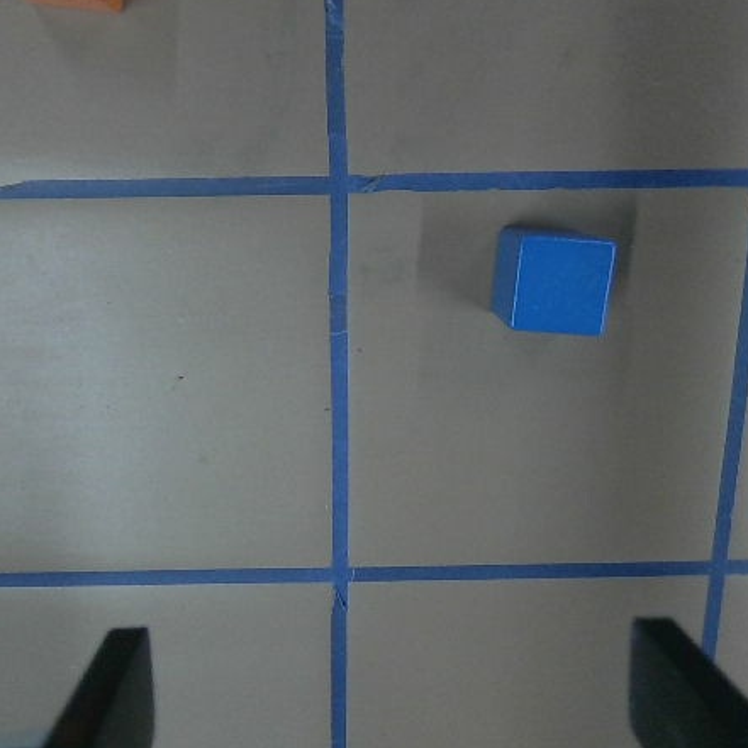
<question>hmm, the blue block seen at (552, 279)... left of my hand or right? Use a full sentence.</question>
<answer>To line up with the blue block seen at (552, 279), the gripper must shift right.</answer>
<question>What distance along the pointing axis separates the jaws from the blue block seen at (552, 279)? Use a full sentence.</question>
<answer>In the pointing direction, the distance still to close between the jaws and the blue block seen at (552, 279) is 9.9 inches.</answer>
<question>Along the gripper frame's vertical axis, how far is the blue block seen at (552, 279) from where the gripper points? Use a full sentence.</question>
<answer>In the gripper frame, the vertical correction needed to align with the blue block seen at (552, 279) is 2.7 inches up.</answer>
